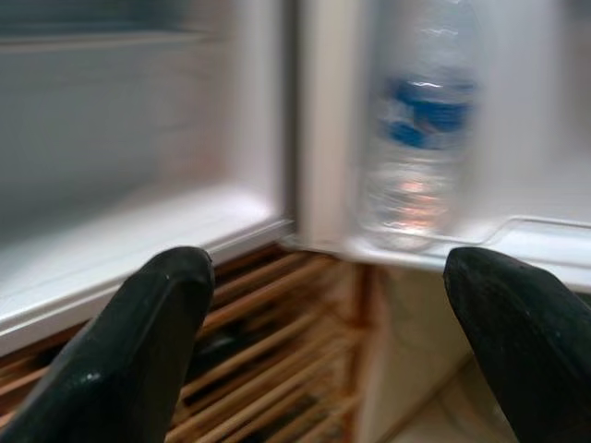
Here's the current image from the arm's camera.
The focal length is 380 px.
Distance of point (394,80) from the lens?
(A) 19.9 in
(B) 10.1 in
(B)
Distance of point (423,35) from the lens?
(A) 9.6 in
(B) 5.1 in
(A)
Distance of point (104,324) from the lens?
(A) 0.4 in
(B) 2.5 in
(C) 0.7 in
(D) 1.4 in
(B)
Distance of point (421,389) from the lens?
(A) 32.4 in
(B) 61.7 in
(A)
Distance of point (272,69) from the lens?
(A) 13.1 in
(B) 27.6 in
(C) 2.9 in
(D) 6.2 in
(A)
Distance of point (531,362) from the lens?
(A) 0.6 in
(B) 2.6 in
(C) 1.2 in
(B)
